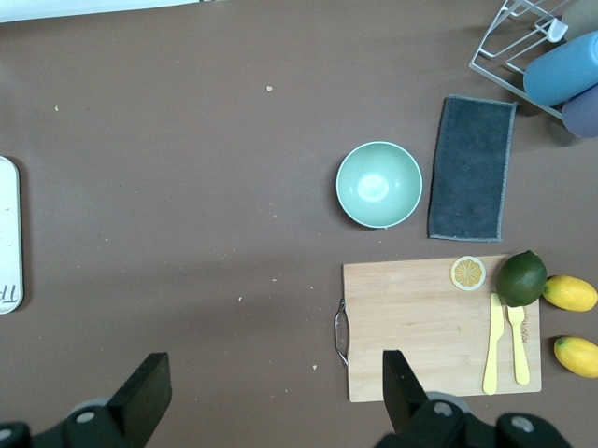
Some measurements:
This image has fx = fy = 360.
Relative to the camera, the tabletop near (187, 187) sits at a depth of 59.9cm.
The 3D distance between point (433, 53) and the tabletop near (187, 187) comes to 46.2cm.
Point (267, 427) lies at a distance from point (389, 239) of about 38.1cm.
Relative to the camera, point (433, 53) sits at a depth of 59.2cm.
